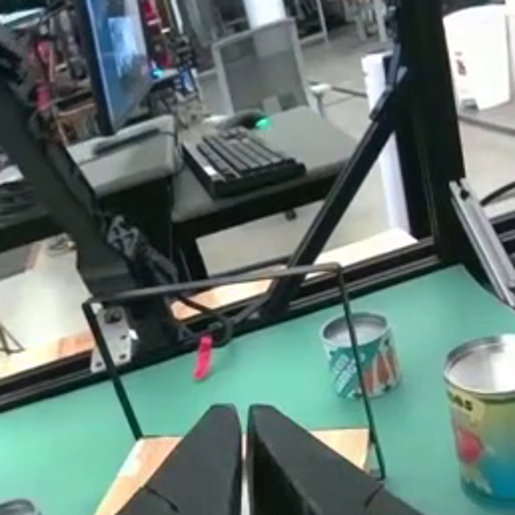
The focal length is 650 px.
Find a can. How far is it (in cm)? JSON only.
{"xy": [500, 370], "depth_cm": 41.0}
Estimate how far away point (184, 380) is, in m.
0.715
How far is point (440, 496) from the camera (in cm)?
45.8
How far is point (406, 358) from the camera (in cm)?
62.1
